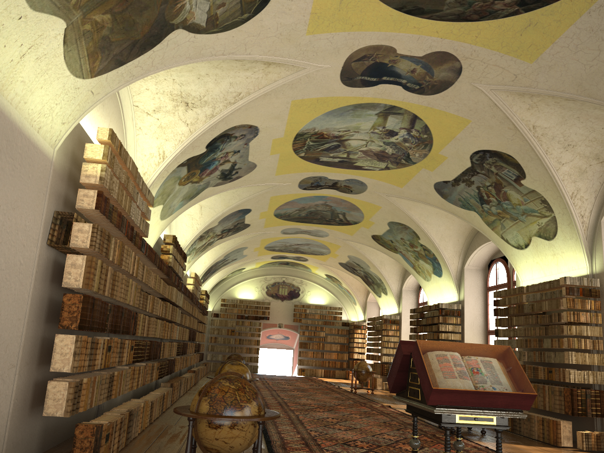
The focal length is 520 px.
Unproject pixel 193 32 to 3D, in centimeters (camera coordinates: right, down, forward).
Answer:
(-164, -309, 790)

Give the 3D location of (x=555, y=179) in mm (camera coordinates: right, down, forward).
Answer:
(5989, -1370, 12363)

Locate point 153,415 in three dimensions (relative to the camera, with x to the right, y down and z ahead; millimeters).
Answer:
(-3210, 3849, 11272)

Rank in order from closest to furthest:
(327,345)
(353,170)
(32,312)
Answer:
(32,312), (353,170), (327,345)

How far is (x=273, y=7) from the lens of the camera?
822 cm

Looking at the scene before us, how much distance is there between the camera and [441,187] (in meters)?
16.0

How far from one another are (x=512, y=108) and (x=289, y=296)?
2741 centimetres

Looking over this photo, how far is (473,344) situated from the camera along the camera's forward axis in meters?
6.64

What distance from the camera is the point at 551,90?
10.1 meters

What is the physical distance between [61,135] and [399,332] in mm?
23373

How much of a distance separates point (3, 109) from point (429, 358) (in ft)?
18.2

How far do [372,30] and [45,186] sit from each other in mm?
6110

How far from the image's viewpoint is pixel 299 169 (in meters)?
16.7

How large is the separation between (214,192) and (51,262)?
8745 millimetres

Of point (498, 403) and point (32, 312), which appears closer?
point (498, 403)

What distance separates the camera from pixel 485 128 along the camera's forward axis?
482 inches

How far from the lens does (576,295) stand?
40.0 feet

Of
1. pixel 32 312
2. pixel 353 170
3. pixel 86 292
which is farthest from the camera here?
pixel 353 170

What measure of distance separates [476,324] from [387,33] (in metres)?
13.5

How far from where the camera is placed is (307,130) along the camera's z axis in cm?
1359

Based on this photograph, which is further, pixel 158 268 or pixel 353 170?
pixel 353 170

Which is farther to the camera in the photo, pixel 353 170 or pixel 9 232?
pixel 353 170

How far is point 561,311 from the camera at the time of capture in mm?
13784
